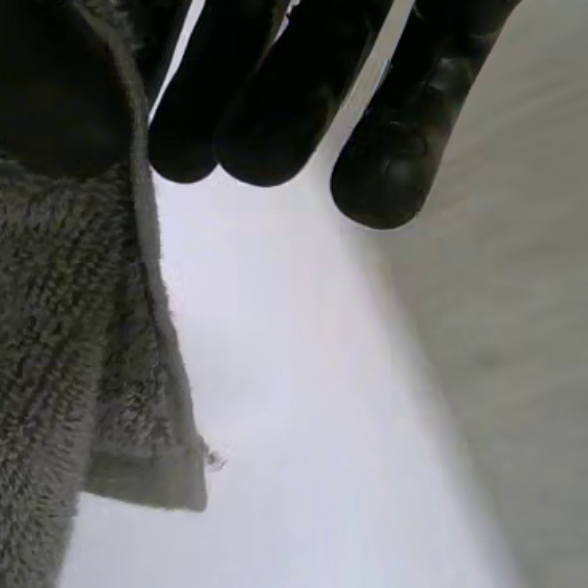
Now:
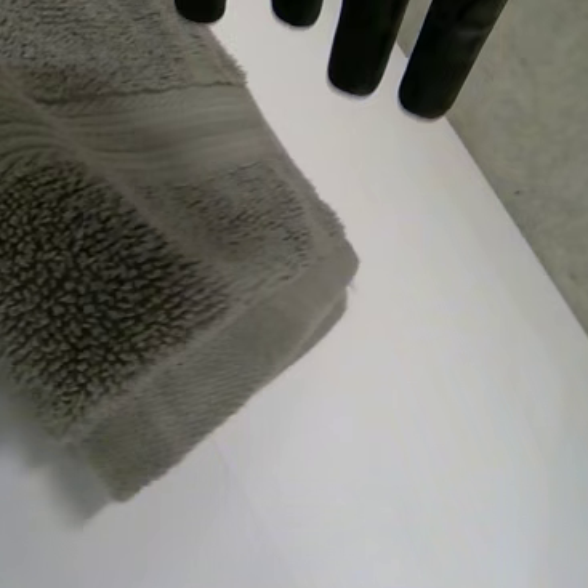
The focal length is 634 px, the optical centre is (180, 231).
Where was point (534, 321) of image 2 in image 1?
out of view
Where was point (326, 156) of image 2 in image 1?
[257, 576]
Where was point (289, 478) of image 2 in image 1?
out of view
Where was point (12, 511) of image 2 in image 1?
out of view
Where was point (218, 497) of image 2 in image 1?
out of view
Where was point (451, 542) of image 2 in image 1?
out of view
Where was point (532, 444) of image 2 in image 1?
out of view
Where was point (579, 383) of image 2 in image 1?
out of view
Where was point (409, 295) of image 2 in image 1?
out of view
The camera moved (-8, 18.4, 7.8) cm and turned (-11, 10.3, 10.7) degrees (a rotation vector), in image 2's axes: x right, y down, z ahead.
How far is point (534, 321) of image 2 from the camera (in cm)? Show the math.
In image 1: out of view, so can't triangulate
Depth ≈ 52.0 cm
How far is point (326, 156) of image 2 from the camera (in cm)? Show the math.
In image 1: (257, 576)
Lens distortion: small
Without the rotation = (257, 576) rotated by (11, -10.3, -10.7) degrees = (188, 421)
Disparity in y = 421 − 156 = 265 px
Pixels from centre = 421 − 231 = 190 px
Depth = (focal length × move down − pixels from centre × move ahead) / disparity = (634 × 18.4 − 190 × 7.8) / 265 = (11665.6 − 1482) / 265 = 10183.6 / 265 = 38.4 cm
